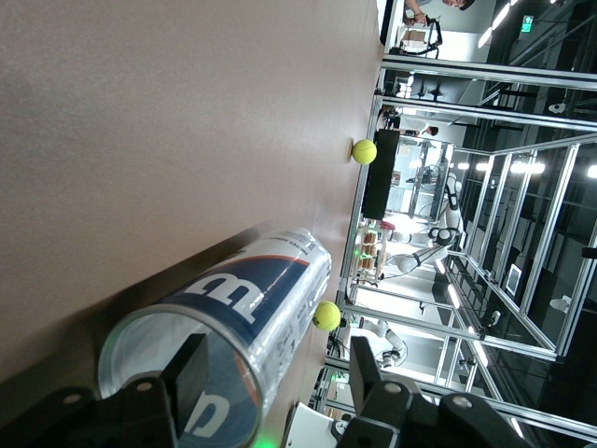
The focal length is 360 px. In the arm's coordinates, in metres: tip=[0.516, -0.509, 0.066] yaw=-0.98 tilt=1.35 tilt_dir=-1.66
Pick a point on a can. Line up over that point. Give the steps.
Can: at (254, 302)
Where the gripper would land: (239, 354)
Gap right in the image ≈ 0.018 m
Gap up in the image ≈ 0.016 m
Image right, in the arm's axes = (cos(yaw), sin(yaw)) = (cos(-0.98), sin(-0.98)) = (0.557, -0.830)
Image up, in the arm's axes = (-sin(yaw), cos(yaw)) = (0.830, 0.557)
Move = gap right × image right + gap up × image up = 0.018 × (0.557, -0.830) + 0.016 × (0.830, 0.557) = (0.023, -0.006) m
New position = tip + move = (0.516, -0.509) + (0.023, -0.006) = (0.539, -0.515) m
Length of the move = √(0.023² + (-0.006)²) = 0.024 m
Already lined up (within 0.02 m)? 0.024 ≥ 0.02, so no
